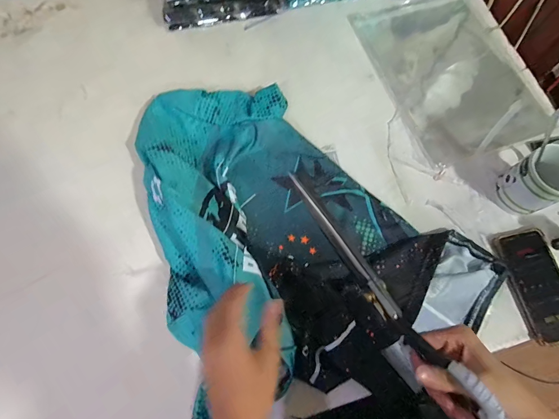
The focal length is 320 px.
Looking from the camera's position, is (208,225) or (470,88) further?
(470,88)

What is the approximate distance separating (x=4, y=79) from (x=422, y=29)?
0.86m

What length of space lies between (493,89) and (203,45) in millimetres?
583

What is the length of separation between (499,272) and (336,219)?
9.98 inches

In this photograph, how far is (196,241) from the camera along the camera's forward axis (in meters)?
0.45

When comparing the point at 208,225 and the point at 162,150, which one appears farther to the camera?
the point at 162,150

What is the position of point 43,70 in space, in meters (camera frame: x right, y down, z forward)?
(-0.442, -0.260, 0.617)

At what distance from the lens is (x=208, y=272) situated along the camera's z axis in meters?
0.45

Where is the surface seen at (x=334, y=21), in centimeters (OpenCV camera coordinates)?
(11.5, -38.9, 66.3)

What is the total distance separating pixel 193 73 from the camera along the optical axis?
2.005 ft

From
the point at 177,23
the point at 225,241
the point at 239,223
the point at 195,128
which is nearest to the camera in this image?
the point at 225,241

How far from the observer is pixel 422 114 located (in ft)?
1.88

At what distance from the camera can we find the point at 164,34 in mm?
626

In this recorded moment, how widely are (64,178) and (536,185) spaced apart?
0.77 m

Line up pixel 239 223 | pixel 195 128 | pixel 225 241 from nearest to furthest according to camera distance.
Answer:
1. pixel 225 241
2. pixel 239 223
3. pixel 195 128

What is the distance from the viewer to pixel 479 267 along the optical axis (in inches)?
19.02

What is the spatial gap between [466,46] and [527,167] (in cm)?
36.8

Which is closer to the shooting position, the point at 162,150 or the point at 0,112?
the point at 162,150

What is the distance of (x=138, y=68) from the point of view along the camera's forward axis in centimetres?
61.2

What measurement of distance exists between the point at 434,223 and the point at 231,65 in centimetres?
46.8

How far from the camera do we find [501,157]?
556mm

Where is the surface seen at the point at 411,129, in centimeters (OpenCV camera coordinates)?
(23.8, -14.4, 57.1)

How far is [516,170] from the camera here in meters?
0.48
